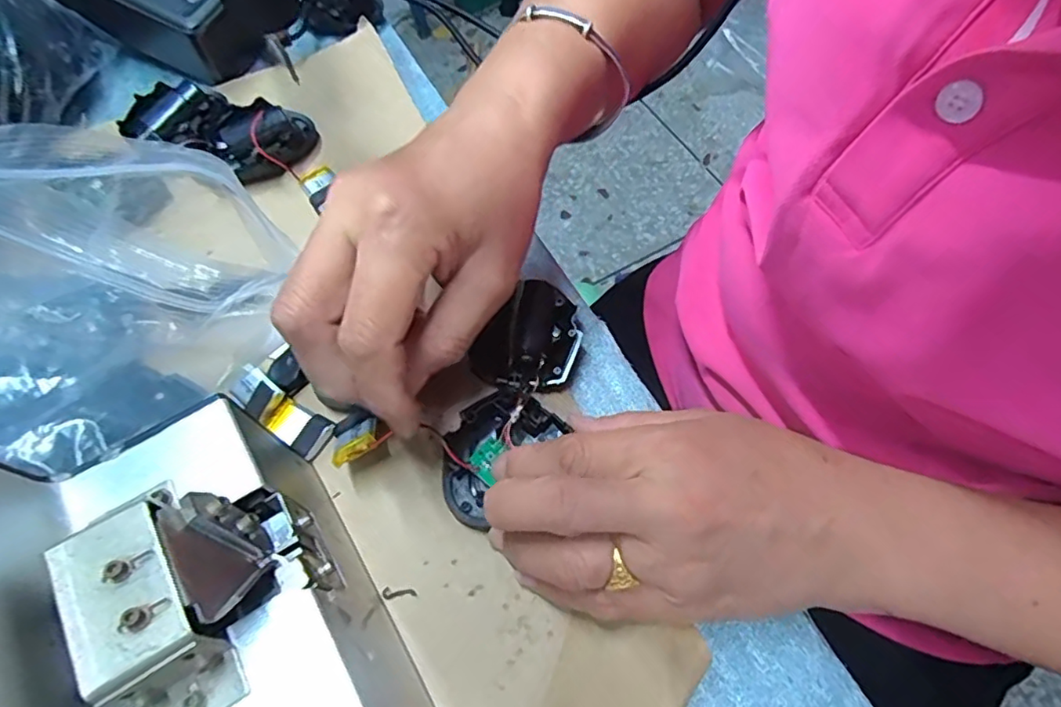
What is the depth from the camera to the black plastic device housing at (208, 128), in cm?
35.9
